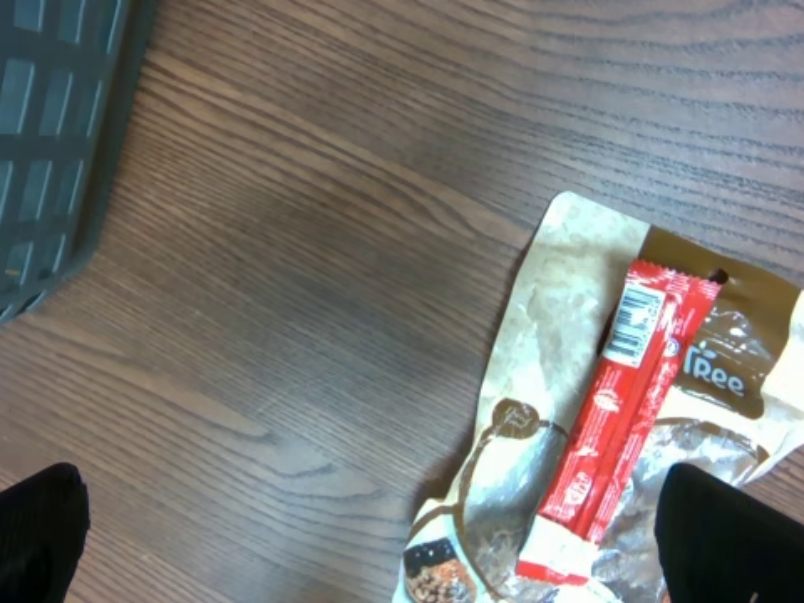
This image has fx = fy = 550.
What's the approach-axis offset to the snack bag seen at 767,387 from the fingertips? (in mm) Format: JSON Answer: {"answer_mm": 119}
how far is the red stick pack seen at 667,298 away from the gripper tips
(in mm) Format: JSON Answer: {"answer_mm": 175}
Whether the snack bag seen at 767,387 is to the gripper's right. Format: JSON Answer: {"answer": true}
